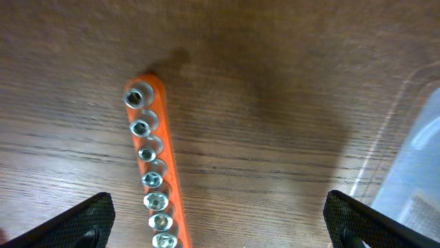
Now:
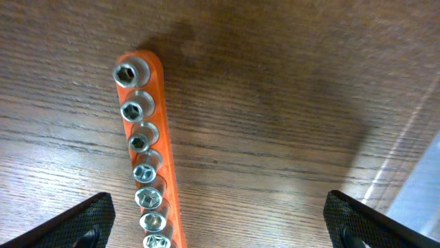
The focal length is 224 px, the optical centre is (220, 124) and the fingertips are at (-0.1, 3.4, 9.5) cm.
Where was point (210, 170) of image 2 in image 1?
[210, 175]
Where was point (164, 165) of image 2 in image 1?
[169, 172]
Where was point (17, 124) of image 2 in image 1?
[42, 141]
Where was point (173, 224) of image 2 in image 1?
[179, 224]
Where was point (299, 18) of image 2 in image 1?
[280, 42]
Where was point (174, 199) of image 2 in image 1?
[178, 202]
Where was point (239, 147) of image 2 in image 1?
[234, 153]
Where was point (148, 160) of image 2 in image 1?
[155, 168]
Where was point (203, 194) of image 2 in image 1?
[204, 197]
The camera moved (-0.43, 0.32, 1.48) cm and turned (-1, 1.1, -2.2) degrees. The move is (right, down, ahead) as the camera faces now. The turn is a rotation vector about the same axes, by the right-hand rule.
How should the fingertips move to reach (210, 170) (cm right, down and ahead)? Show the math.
In image 1: (210, 175)
Lens distortion: small
Without the rotation = (210, 175) rotated by (1, -1.1, 2.2) degrees = (204, 170)
Parallax in x = 204 - 210 = -6 px, too small to triangulate
Estimated depth ≈ 11.3 cm
Right of the camera = (x - centre x) × depth / focal length = (210 - 220) × 11.3 / 224 = -0.5 cm
Down from the camera = (y - centre y) × depth / focal length = (170 - 124) × 11.3 / 224 = 2.3 cm
From the fingertips = (right, down, depth) - fingertips = (-0.5, 2.3, 11.3) - (-0.1, 3.4, 9.5) = (-0.4, -1.1, 1.8) cm
Would the fingertips close on that exact spot? no
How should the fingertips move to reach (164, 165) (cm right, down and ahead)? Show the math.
In image 1: (169, 172)
Lens distortion: small
Without the rotation = (169, 172) rotated by (1, -1.1, 2.2) degrees = (163, 166)
Parallax in x = 163 - 164 = -1 px, too small to triangulate
Estimated depth ≈ 10.1 cm
Right of the camera = (x - centre x) × depth / focal length = (164 - 220) × 10.1 / 224 = -2.5 cm
Down from the camera = (y - centre y) × depth / focal length = (165 - 124) × 10.1 / 224 = 1.8 cm
From the fingertips = (right, down, depth) - fingertips = (-2.5, 1.8, 10.1) - (-0.1, 3.4, 9.5) = (-2.4, -1.6, 0.6) cm
Would the fingertips close on that exact spot? maybe
